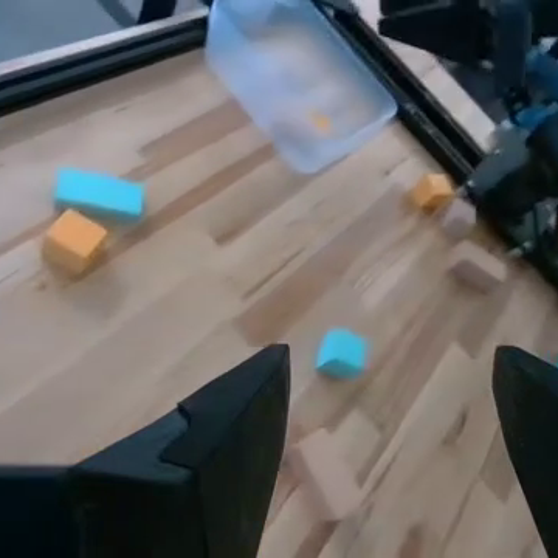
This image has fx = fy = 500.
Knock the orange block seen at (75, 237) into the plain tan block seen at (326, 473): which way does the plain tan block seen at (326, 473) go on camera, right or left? right
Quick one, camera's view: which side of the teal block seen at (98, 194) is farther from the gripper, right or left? left
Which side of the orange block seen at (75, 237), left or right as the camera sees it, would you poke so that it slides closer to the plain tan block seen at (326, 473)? left
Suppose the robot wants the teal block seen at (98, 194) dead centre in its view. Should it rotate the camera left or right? left
